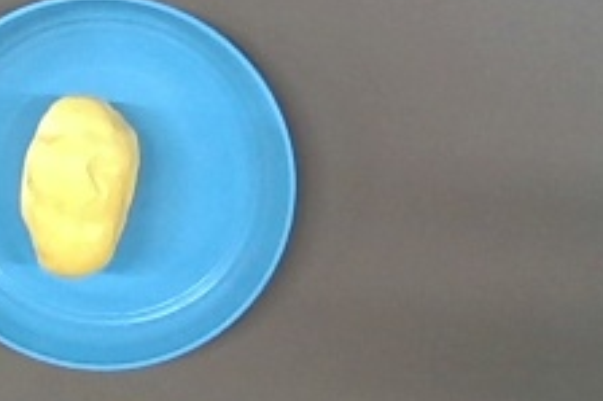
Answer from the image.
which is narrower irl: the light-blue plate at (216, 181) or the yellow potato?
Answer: The yellow potato
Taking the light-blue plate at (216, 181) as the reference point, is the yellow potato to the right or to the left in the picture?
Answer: Left
